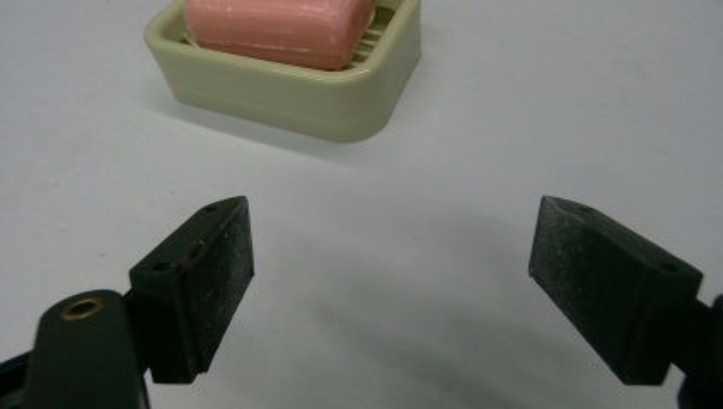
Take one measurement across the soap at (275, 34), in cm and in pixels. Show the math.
True size ≈ 7.7 cm
Opposite edges: (191, 34), (362, 34)
Apparent size = 362 − 191 = 171 px
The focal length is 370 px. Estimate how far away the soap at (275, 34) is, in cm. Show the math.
Distance from the camera = focal length × true size ÷ apparent size = 370 × 7.7 ÷ 171 = 16.7 cm
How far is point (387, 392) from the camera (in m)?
0.114
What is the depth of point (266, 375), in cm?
12.0
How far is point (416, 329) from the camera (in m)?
0.124
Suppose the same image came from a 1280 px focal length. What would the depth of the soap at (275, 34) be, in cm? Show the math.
Distance from the camera = focal length × true size ÷ apparent size = 1280 × 7.7 ÷ 171 = 57.6 cm
